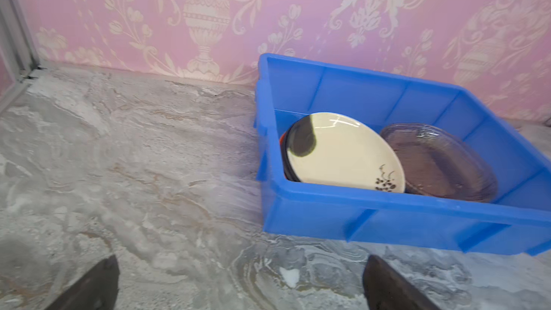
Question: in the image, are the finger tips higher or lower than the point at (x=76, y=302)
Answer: The finger tips are higher in the image.

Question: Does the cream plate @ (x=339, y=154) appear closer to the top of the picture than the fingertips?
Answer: Yes.

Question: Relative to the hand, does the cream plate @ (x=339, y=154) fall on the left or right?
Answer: My answer: right.

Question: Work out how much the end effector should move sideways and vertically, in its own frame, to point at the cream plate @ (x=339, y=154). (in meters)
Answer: Aligning the claw with the cream plate @ (x=339, y=154) in the tool frame takes 0.140 meters right and 0.105 meters down.

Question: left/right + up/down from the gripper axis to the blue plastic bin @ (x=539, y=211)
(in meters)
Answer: It's 0.297 meters right and 0.095 meters down in the gripper's frame.

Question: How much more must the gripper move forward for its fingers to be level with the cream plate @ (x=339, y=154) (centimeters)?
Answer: Roughly 23.8 centimeters.

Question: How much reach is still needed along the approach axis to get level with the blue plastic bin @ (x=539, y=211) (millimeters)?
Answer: About 124 millimeters along the axis.

